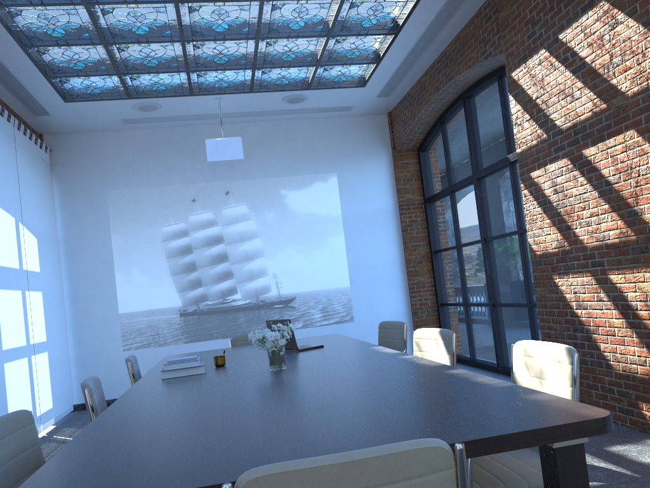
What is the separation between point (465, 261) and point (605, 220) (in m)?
3.67

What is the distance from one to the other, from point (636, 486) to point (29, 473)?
3.11 metres

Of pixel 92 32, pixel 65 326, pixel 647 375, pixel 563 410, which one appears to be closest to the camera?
pixel 563 410

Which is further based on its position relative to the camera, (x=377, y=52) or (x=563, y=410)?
(x=377, y=52)

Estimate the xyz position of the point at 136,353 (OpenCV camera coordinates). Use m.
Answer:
(-2.74, 1.27, 8.18)

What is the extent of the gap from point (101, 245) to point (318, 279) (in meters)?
3.24

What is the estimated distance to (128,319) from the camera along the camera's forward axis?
26.9 ft

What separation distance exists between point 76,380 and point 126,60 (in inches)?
179

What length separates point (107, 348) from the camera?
8116mm

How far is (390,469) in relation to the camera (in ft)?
4.09

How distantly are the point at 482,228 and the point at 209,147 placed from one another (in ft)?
12.0

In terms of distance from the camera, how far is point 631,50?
3.80 m

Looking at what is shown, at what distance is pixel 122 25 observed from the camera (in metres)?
5.35

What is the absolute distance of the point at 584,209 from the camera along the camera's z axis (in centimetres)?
446

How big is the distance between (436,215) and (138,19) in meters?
5.15

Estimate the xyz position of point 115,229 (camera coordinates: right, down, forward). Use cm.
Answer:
(-307, -54, 823)

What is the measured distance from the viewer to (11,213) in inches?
249

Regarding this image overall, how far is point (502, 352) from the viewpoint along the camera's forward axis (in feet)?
23.2

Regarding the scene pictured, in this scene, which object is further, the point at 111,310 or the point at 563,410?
the point at 111,310

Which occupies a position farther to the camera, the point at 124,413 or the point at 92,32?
the point at 92,32

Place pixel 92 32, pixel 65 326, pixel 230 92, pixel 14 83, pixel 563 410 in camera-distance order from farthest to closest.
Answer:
pixel 65 326 > pixel 230 92 > pixel 14 83 > pixel 92 32 > pixel 563 410

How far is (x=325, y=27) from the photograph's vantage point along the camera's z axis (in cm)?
588

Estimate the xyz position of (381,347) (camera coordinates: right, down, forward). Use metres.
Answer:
(0.43, 0.61, 4.28)
